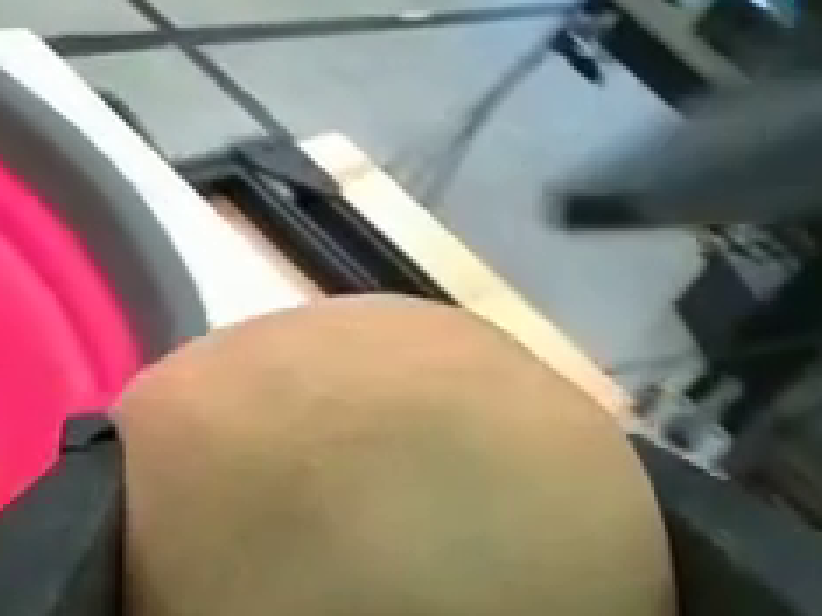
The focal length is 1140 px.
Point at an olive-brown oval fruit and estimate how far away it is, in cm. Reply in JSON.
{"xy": [397, 575], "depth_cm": 7.9}
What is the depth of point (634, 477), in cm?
8.5
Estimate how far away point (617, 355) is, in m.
2.775
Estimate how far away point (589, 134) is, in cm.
383.2
